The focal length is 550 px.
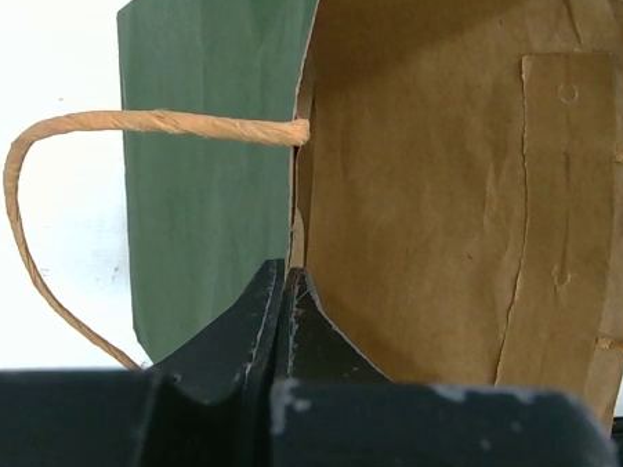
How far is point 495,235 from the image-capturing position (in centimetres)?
25.5

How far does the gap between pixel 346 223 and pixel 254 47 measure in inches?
7.32

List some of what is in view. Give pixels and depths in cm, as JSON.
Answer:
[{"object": "open bag", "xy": [459, 125], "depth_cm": 26.6}]

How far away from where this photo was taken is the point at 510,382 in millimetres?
248

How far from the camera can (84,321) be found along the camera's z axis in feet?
1.379

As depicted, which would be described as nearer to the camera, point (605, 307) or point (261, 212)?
point (261, 212)

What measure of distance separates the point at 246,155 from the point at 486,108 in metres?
0.135

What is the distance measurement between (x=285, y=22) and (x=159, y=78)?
4.13 inches

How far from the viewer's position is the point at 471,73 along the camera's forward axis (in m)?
0.252

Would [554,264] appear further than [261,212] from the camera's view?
Yes

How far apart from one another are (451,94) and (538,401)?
0.822ft

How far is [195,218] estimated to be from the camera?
21.7cm

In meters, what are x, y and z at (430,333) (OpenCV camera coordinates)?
(0.061, 0.052, 0.284)

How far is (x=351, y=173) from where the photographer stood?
1.093 ft

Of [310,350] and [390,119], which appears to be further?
[390,119]

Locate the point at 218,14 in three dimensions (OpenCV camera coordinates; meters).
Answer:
(-0.032, -0.076, 0.185)

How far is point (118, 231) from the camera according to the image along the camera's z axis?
1.382ft

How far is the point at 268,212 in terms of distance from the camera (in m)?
0.157
